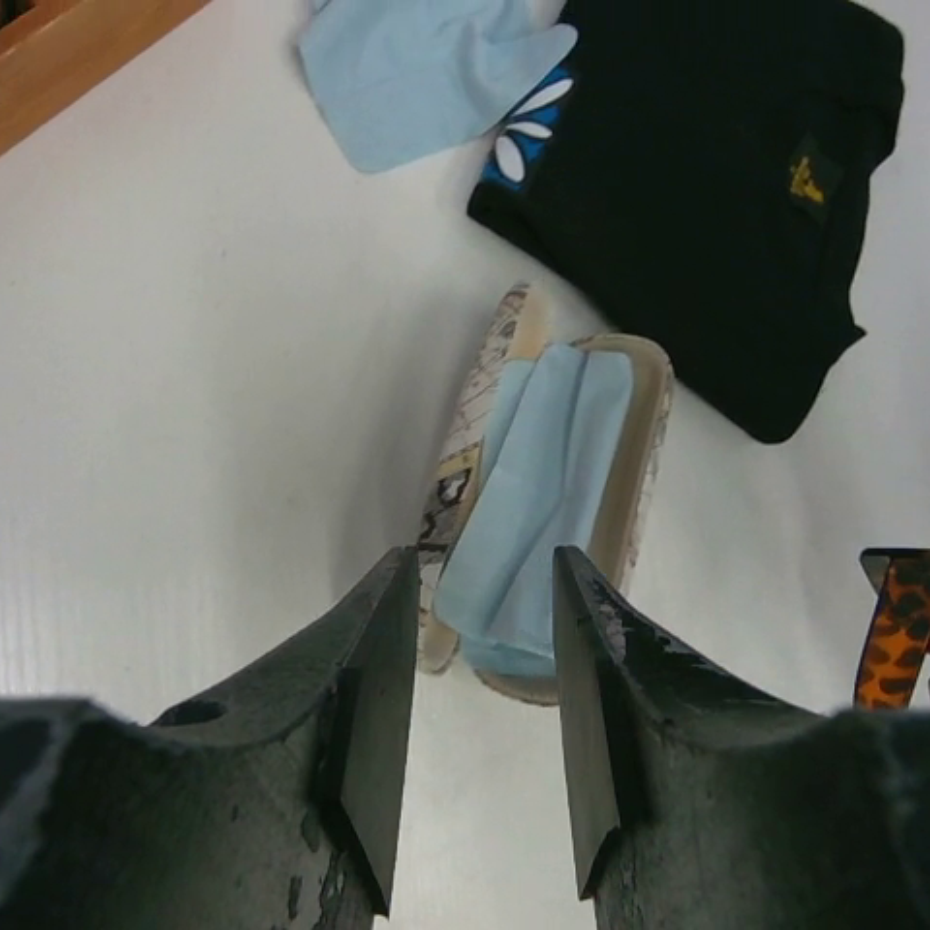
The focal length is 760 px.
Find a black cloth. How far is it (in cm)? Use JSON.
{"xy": [690, 183], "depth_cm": 37.6}
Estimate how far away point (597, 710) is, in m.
0.083
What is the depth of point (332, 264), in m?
0.312
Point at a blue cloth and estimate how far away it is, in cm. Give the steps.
Pixel: (411, 78)
Edges: (309, 86), (533, 86)
Apparent span = 533 - 309 = 224 px
Real span: about 10.2 cm
Depth = focal length * real span / apparent span = 760 * 10.2 / 224 = 34.6 cm
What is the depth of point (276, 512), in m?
0.289
